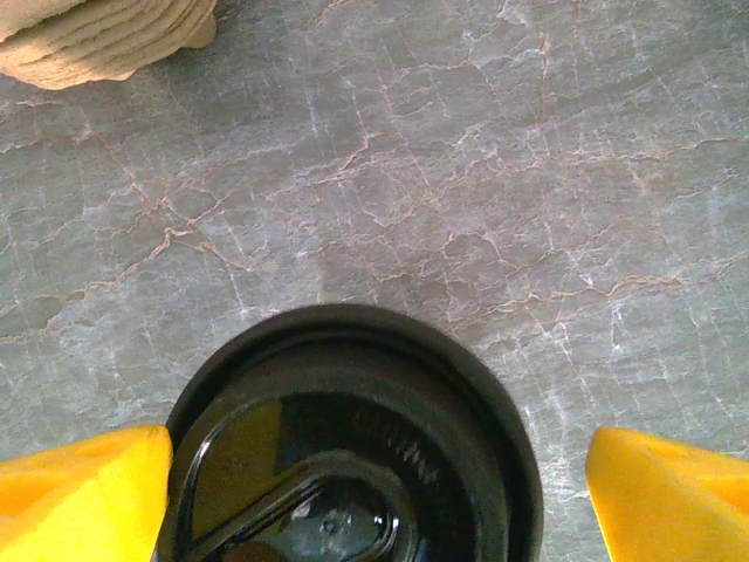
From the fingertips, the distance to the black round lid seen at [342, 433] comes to 0.3in.
